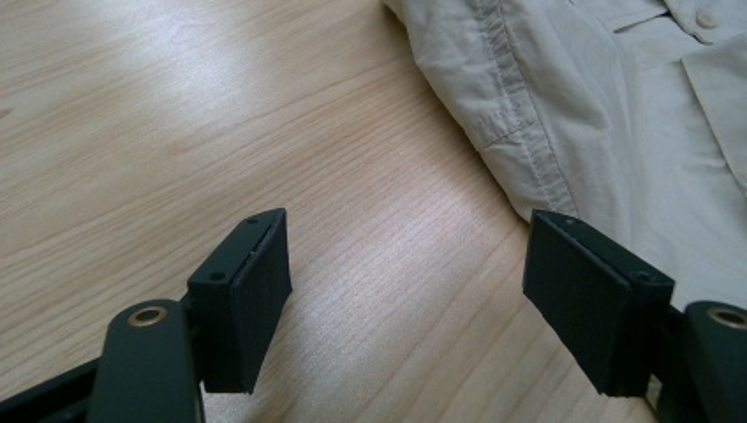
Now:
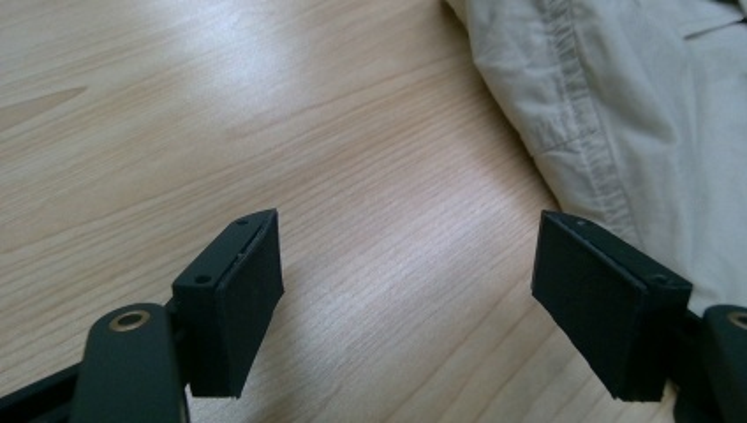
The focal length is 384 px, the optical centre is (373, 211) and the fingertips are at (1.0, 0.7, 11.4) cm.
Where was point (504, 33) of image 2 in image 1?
[441, 32]
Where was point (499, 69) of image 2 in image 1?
[439, 68]
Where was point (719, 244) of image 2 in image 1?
[658, 223]
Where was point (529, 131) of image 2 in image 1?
[472, 126]
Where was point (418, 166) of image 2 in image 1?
[367, 169]
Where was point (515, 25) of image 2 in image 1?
[450, 24]
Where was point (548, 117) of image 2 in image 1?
[489, 111]
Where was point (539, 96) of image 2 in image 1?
[479, 91]
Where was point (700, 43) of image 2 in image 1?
[628, 35]
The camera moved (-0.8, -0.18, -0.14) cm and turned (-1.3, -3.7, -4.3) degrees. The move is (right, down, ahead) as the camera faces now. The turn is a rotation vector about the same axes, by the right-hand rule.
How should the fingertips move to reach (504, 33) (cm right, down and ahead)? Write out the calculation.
Same point in image 1: (441, 32)
Lens distortion: small
With the camera's turn undone = (441, 32) rotated by (1.3, 3.7, 4.3) degrees = (482, 25)
Parallax in x = 482 - 504 = -22 px
Pixels from centre = 482 - 373 = 109 px
Depth = (focal length × move right - pixels from centre × move ahead) / parallax = (384 × (-0.8) - 109 × (-0.14)) / (-22) = (-307.2 - (-15.26)) / (-22) = -291.94 / (-22) = 13.3 cm
Right of the camera = (x - centre x) × depth / focal length = (504 - 373) × 13.3 / 384 = 4.5 cm
Down from the camera = (y - centre y) × depth / focal length = (33 - 211) × 13.3 / 384 = -6.2 cm
From the fingertips = (right, down, depth) - fingertips = (4.5, -6.2, 13.3) - (1.0, 0.7, 11.4) = (3.5, -6.9, 1.9) cm
Would closing now pinch that exact spot? no
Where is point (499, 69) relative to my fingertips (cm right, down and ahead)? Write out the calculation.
Same point in image 1: (439, 68)
Lens distortion: small
With the camera's turn undone = (439, 68) rotated by (1.3, 3.7, 4.3) degrees = (477, 62)
Parallax in x = 477 - 499 = -22 px
Pixels from centre = 477 - 373 = 104 px
Depth = (focal length × move right - pixels from centre × move ahead) / parallax = (384 × (-0.8) - 104 × (-0.14)) / (-22) = (-307.2 - (-14.56)) / (-22) = -292.64 / (-22) = 13.3 cm
Right of the camera = (x - centre x) × depth / focal length = (499 - 373) × 13.3 / 384 = 4.4 cm
Down from the camera = (y - centre y) × depth / focal length = (69 - 211) × 13.3 / 384 = -4.9 cm
From the fingertips = (right, down, depth) - fingertips = (4.4, -4.9, 13.3) - (1.0, 0.7, 11.4) = (3.4, -5.6, 1.9) cm
Would closing now pinch that exact spot? no
